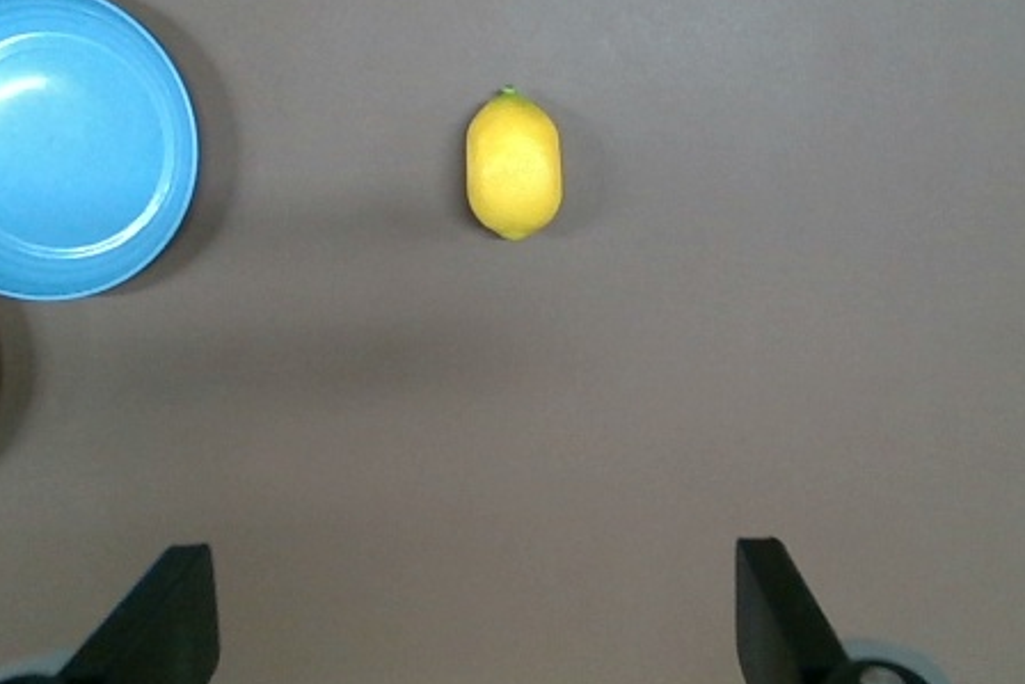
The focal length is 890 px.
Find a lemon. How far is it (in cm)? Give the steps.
Position in the image: (513, 145)
Opposite edges: (514, 88), (514, 239)
Apparent size = 239 - 88 = 151 px
Real size: about 9.1 cm
Depth = focal length * real size / apparent size = 890 * 9.1 / 151 = 53.6 cm
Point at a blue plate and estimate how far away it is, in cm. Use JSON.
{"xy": [35, 145], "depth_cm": 55.3}
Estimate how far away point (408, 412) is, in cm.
59.6
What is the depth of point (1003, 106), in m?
0.58
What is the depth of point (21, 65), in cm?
54.6
